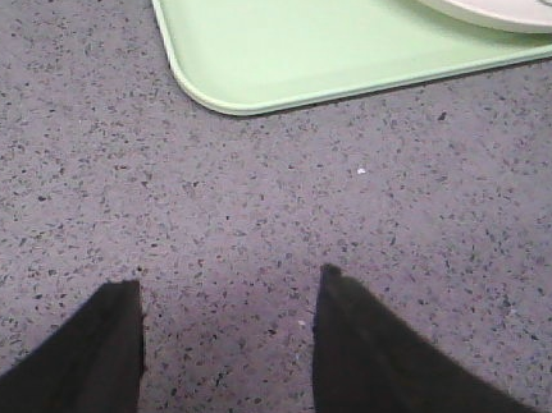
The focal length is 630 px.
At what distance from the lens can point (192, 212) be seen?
272 millimetres

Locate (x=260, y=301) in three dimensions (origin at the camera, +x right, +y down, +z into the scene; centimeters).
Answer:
(-0.6, 3.9, 26.2)

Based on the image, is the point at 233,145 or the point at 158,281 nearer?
the point at 158,281

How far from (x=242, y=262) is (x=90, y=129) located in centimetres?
9.3

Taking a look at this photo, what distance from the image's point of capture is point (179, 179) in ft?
0.911

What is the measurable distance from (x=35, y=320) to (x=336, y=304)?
0.175 metres

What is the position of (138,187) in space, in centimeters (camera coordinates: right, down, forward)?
(-6.0, -0.8, 27.3)

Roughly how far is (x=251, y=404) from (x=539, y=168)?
6.90 inches

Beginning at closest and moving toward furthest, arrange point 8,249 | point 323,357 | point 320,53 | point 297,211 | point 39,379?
point 39,379 < point 323,357 < point 8,249 < point 297,211 < point 320,53

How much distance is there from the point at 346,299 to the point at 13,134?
0.712 ft

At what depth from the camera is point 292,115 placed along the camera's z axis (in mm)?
301

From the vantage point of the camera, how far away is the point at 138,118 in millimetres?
287

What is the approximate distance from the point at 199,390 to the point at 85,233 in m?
0.080

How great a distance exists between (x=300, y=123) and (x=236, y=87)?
0.035 m

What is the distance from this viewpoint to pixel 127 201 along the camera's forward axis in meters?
0.270

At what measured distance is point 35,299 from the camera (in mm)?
247

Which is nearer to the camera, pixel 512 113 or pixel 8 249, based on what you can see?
pixel 8 249

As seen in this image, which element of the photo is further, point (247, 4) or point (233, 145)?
point (247, 4)

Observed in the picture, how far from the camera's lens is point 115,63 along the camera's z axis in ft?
0.978

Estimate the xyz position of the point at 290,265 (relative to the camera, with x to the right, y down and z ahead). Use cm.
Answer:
(0.6, 2.5, 27.0)

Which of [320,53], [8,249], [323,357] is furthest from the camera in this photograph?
[320,53]

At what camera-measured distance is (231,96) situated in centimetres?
29.8

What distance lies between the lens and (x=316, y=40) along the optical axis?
31.9cm
